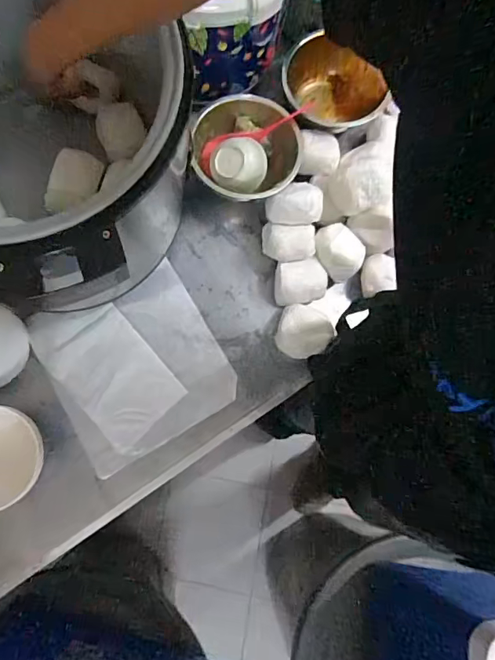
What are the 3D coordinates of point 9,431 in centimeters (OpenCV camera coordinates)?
(-32.8, 13.8, 59.1)

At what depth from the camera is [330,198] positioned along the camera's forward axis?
0.71 m

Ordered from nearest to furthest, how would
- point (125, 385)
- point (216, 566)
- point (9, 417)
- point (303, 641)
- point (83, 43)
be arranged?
1. point (83, 43)
2. point (9, 417)
3. point (125, 385)
4. point (303, 641)
5. point (216, 566)

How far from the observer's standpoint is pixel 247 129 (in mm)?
726

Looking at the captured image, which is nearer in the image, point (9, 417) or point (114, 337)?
point (9, 417)

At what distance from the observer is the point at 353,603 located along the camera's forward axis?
2.965 feet

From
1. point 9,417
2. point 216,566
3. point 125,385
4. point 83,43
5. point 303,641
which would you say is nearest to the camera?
point 83,43

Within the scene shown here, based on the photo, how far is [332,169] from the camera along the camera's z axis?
728mm

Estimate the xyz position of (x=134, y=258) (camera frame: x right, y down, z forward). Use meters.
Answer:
(-0.178, -0.113, 0.688)

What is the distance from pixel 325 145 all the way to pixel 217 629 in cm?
126.3

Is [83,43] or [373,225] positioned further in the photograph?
[373,225]

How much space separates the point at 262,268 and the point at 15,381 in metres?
0.42

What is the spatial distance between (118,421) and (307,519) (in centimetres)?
100.0

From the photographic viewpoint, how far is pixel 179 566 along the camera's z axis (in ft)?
4.50

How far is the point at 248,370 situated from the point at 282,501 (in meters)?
0.91

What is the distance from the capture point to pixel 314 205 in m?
0.68

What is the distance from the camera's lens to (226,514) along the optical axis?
144.8 cm

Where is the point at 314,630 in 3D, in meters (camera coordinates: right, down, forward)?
(0.114, 0.539, 0.880)

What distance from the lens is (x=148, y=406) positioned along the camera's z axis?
68.1 centimetres

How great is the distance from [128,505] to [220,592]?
88.2cm

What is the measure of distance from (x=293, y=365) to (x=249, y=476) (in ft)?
2.83

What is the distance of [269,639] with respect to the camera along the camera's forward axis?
130.0 centimetres

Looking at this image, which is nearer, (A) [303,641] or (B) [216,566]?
(A) [303,641]
